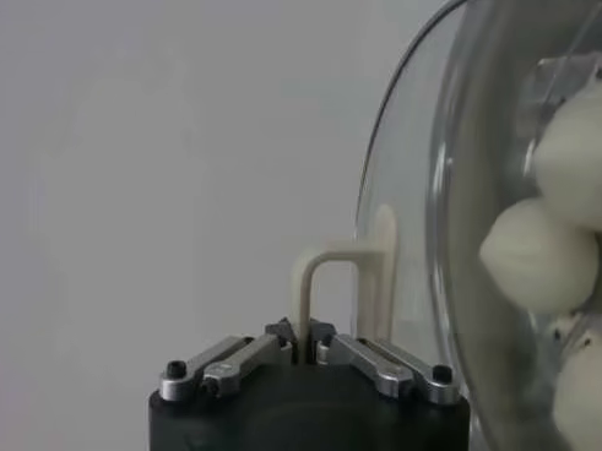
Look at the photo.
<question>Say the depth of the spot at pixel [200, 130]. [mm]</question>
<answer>about 465 mm</answer>
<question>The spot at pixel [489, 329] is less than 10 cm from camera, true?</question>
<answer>no</answer>
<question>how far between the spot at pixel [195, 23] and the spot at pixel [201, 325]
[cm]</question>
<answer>about 36 cm</answer>
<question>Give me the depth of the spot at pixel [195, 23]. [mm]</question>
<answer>about 445 mm</answer>
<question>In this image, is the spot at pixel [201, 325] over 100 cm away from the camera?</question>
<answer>no</answer>
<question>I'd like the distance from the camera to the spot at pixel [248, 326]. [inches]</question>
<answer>about 20 in</answer>
